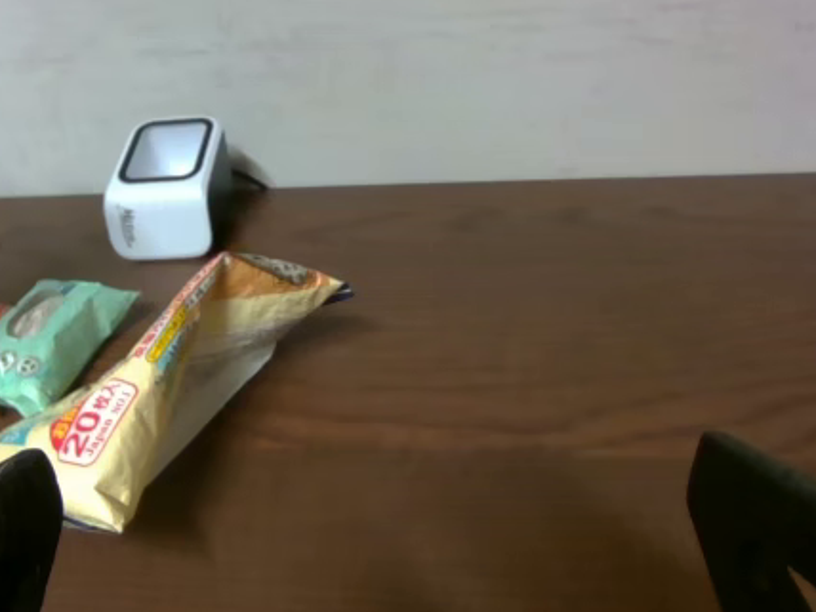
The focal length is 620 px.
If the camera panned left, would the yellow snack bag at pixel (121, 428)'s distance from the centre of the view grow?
no

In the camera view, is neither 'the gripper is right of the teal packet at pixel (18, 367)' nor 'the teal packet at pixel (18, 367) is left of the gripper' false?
yes

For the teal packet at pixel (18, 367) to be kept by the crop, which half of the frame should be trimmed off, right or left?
right

